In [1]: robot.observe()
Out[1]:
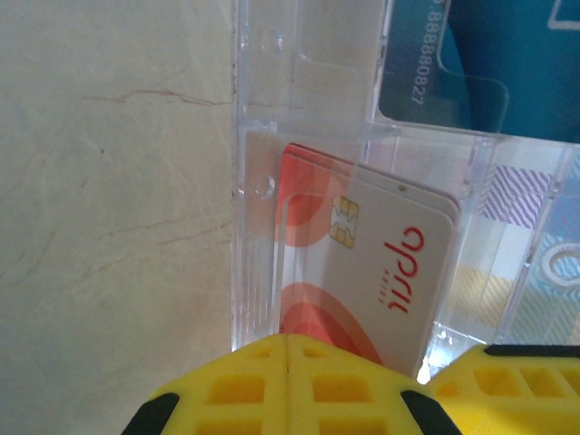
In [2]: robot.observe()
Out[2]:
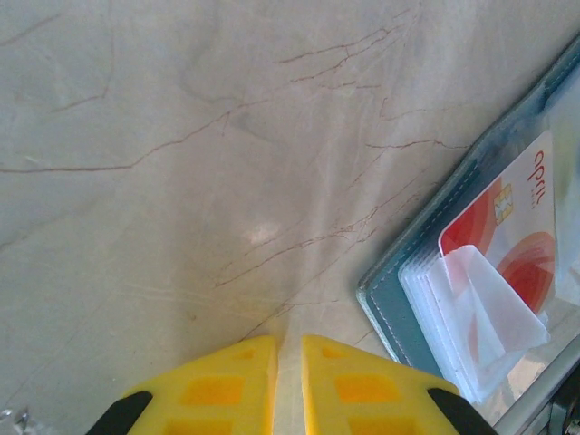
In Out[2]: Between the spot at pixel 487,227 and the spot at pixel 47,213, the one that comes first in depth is the spot at pixel 47,213.
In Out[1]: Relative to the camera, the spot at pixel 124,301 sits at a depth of 76 millimetres.
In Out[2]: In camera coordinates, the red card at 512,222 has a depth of 112 millimetres.
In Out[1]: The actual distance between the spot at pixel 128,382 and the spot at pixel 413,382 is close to 64 millimetres.
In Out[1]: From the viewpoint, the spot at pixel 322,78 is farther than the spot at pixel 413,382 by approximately 20 millimetres.
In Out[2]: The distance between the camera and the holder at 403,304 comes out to 105 millimetres.
